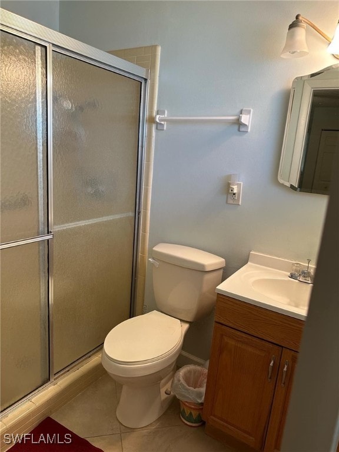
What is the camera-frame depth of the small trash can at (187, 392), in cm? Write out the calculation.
Edges: (193, 364), (188, 425)
Actual span across the line of sight ≈ 32.6 cm
Span in pixels = √((193 - 188)² + (425 - 364)²) = 61 px
Focal length ≈ 330 px
Distance = focal length · actual span / span in pixels = 330 · 32.6 / 61 = 176.4 cm
